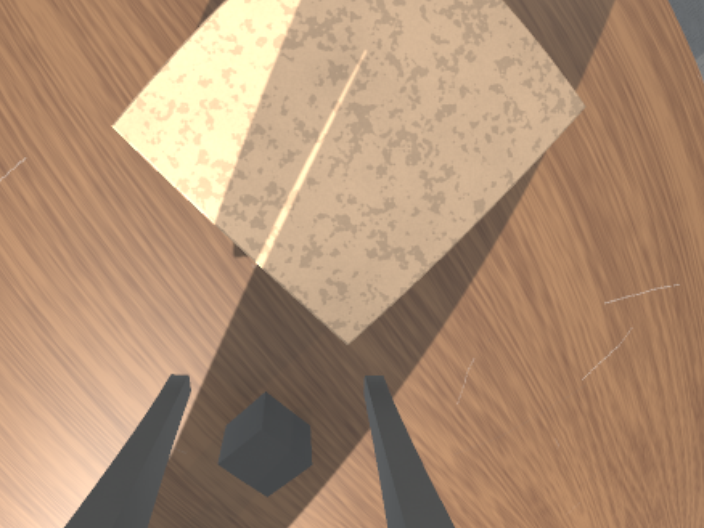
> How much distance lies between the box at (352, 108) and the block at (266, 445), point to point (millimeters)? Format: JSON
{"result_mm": 125}
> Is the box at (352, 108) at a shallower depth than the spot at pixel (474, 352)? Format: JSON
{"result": true}
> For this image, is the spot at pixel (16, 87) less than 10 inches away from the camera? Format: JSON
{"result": true}
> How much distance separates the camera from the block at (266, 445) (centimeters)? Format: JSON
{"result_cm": 16.1}
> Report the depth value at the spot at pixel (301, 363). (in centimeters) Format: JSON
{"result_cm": 18.2}
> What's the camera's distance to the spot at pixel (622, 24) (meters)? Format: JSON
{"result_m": 0.157}
